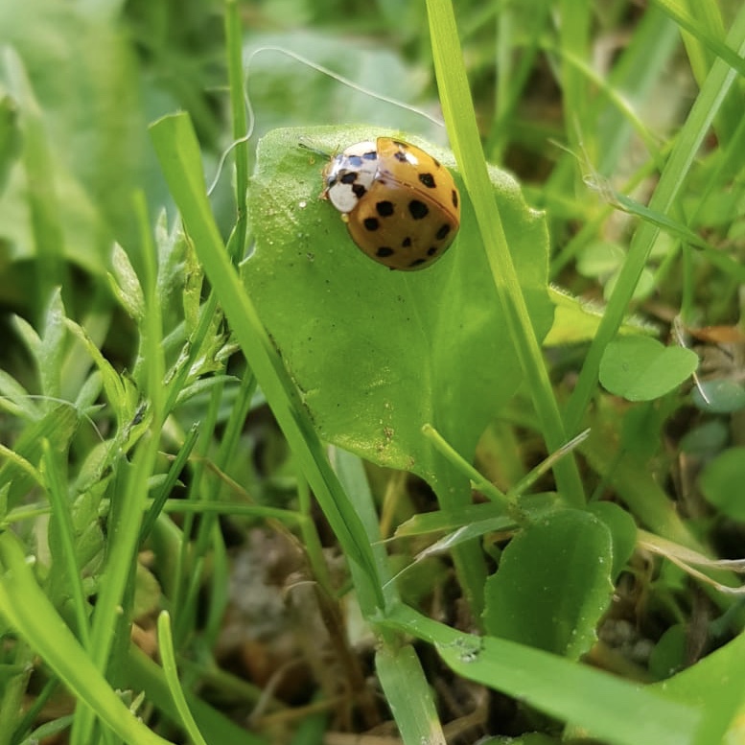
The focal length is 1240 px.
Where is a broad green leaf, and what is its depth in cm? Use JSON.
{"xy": [384, 314], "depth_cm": 6.0}
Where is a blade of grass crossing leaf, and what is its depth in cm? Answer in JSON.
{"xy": [254, 337], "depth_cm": 5.4}
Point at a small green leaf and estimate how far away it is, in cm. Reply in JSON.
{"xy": [553, 585], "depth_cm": 5.9}
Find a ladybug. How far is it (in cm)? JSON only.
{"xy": [394, 201], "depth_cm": 6.7}
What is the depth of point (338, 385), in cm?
5.9
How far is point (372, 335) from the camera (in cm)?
6.0
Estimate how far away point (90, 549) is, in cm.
5.6
